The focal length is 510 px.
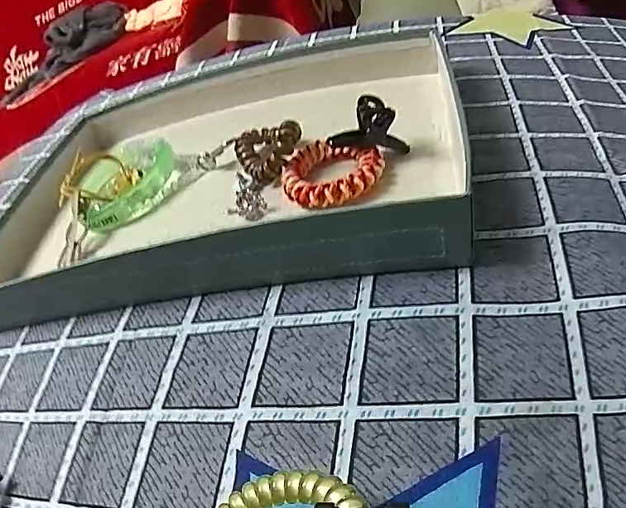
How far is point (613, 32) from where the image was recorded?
14.74 inches

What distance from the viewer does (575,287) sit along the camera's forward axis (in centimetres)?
17.7

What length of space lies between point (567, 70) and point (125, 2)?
1.535 metres

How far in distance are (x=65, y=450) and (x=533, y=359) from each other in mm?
189

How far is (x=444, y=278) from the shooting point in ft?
0.649

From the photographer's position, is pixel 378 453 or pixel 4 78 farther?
pixel 4 78

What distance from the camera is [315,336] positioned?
19.3 cm

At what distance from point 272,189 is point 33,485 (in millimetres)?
186

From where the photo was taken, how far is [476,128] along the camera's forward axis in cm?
27.9

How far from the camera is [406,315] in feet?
0.614

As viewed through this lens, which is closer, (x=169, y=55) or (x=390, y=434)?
(x=390, y=434)

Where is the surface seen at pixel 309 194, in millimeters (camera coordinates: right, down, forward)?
(-2, -28, 242)

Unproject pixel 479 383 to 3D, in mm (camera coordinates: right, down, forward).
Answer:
(55, 42, 158)

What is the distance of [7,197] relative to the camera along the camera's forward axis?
0.423m

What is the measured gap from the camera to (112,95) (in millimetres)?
542

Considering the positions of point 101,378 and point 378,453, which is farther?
point 101,378

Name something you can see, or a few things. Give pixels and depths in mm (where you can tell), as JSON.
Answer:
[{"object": "translucent green bangle", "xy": [122, 184]}, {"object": "pale yellow spiral hair tie", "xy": [305, 488]}, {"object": "brown spiral hair tie", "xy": [267, 146]}, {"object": "orange spiral hair tie", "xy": [334, 175]}, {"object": "small silver trinket", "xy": [251, 204], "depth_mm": 263}]

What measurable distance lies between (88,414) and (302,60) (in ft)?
0.906
